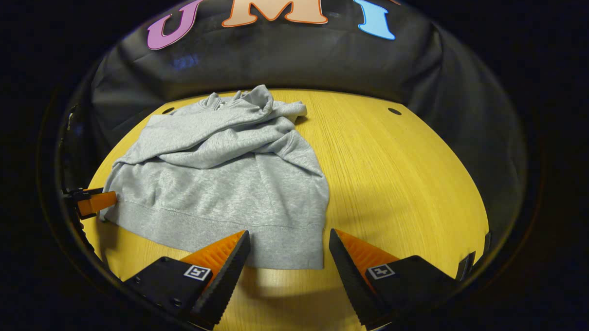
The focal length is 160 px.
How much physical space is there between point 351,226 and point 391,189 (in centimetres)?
10.2

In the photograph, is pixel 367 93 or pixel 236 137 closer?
pixel 236 137

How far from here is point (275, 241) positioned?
148mm

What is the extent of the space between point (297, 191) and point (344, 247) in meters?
0.11

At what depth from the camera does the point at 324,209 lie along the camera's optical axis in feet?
0.59

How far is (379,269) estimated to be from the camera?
0.206 feet

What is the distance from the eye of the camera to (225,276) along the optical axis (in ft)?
0.22

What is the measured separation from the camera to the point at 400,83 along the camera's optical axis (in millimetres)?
459

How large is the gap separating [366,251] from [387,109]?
21.48 inches

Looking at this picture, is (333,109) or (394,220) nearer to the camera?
(394,220)

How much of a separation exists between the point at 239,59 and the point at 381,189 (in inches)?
23.63

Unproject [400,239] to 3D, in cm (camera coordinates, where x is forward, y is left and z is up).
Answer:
(14.8, -14.1, -10.8)

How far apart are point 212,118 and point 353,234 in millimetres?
365

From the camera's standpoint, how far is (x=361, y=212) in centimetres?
18.1

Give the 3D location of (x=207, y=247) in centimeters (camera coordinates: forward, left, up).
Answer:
(9.9, 7.2, -7.7)

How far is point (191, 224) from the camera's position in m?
0.15

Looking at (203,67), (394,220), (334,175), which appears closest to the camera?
(394,220)

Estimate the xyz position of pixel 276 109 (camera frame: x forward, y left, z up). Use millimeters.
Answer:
(289, 35, 125)

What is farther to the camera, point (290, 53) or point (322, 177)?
point (290, 53)

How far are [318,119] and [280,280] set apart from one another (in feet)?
1.18

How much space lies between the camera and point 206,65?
0.39 m

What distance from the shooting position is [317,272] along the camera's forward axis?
124 millimetres

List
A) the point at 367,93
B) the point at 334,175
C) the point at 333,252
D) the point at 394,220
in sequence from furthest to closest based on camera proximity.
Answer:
1. the point at 367,93
2. the point at 334,175
3. the point at 394,220
4. the point at 333,252
